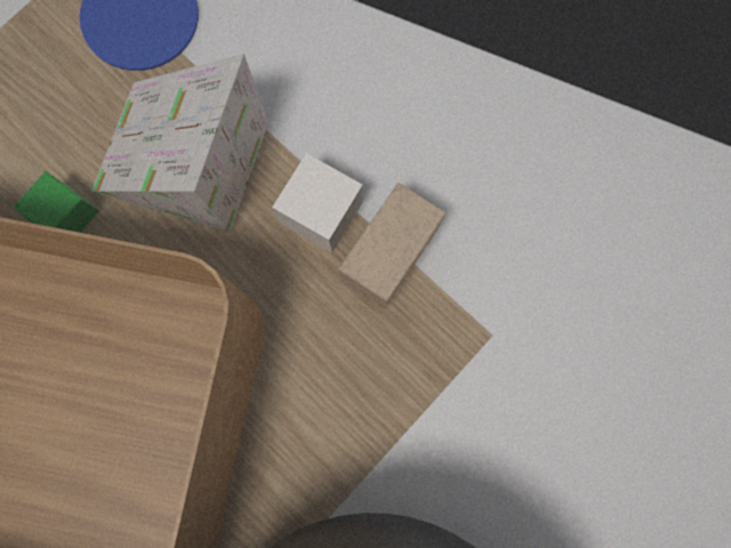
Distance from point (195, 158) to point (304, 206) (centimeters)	8
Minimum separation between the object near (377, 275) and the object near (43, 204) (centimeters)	18
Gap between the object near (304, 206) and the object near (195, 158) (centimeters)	3
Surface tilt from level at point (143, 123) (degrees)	43
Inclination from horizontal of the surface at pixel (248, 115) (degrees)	90
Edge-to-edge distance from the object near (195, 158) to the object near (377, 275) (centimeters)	9
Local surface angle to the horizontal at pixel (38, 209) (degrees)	0
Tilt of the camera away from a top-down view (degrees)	10
